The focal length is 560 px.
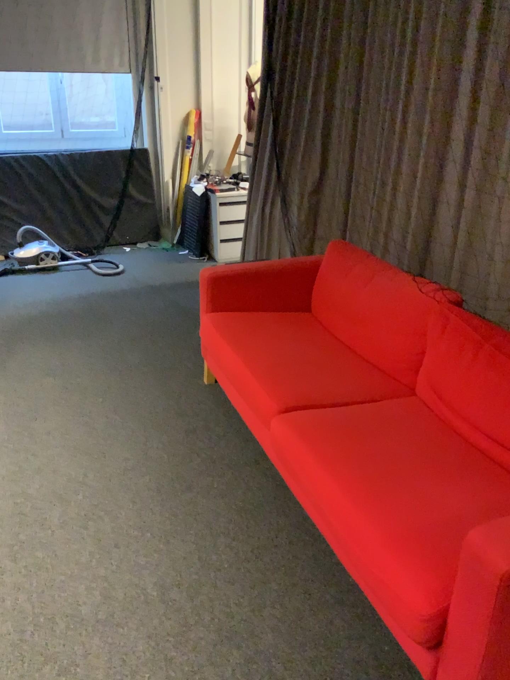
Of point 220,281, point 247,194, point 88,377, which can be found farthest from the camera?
point 247,194

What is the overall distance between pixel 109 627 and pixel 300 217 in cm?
267

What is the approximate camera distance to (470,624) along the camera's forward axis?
3.85 ft

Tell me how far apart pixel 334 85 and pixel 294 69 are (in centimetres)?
42

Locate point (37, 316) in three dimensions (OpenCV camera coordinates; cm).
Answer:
(-149, -11, 385)

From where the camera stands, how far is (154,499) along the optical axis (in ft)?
7.09

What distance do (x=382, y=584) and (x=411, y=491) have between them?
1.00 ft

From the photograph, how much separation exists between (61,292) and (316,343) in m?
2.50

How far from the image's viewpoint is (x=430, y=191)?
2.72 m

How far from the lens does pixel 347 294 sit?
2.62 metres

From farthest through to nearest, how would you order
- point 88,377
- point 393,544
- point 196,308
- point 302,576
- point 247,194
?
point 247,194, point 196,308, point 88,377, point 302,576, point 393,544

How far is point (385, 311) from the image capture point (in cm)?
238

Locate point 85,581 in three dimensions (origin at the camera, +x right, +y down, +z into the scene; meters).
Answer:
(-0.54, 0.80, 1.79)

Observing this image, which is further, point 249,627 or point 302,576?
point 302,576

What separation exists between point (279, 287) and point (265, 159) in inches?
57.2

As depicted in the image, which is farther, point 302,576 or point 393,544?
point 302,576

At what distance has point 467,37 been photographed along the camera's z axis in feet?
7.70

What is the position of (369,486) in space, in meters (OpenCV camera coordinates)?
(0.33, 0.44, 1.61)

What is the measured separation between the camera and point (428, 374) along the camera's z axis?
7.06 ft

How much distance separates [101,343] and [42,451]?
1122 mm

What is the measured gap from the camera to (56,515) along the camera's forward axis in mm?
2064

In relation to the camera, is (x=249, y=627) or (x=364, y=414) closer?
(x=249, y=627)

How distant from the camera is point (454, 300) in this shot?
2201mm
